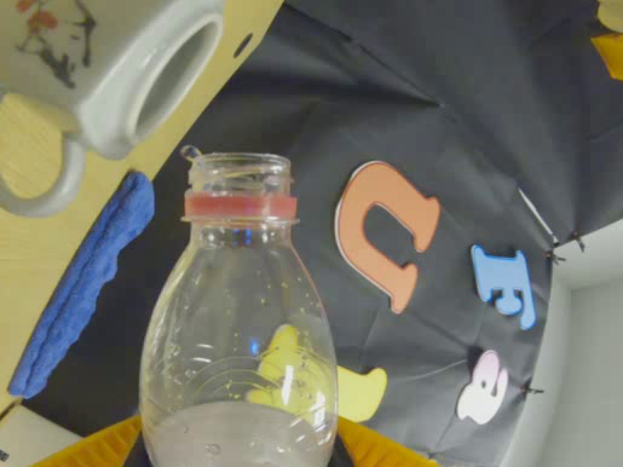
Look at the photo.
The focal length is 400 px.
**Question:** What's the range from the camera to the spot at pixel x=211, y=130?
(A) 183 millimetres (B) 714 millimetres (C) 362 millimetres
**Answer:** B

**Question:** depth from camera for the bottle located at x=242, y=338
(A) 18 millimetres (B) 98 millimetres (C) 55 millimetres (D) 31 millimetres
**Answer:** B

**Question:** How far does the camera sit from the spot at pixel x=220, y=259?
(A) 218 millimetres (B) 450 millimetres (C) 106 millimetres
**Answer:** C

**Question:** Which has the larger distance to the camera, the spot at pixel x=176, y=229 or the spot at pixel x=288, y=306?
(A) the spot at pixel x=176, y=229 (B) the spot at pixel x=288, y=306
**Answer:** A

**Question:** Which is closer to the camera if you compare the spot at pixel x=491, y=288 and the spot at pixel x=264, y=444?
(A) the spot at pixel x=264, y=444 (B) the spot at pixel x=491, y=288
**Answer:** A

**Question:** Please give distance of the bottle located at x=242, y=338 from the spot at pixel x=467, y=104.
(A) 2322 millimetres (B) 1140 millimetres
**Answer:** B

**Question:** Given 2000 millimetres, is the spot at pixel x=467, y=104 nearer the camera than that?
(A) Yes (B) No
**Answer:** A

